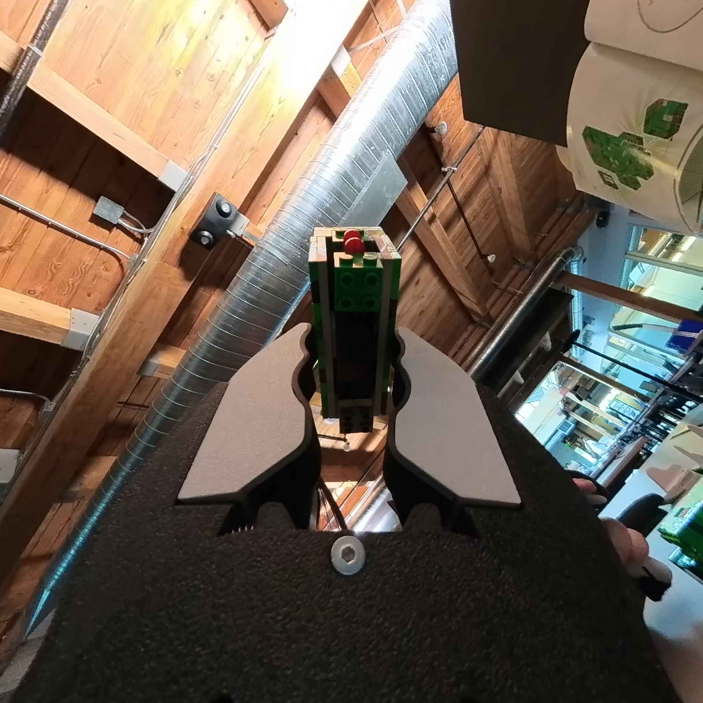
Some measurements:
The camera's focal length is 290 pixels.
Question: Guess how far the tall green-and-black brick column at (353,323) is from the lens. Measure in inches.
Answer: It's 4.5 inches away.

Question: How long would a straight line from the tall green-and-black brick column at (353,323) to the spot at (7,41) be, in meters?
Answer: Around 2.290 meters, point to point.

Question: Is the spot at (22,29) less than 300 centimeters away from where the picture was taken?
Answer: yes

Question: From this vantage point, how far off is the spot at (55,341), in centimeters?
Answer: 185.3 centimeters, roughly.

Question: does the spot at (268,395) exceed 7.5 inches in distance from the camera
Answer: no

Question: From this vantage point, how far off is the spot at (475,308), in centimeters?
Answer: About 481.7 centimeters.

